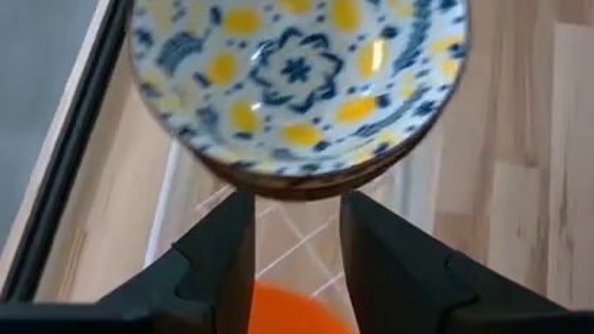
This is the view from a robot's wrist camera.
Prompt: Is the gap between the fingertips and the top floral bowl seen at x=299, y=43 smaller than 0.24 metres? Write 1 for yes and 0 for no.
Response: 1

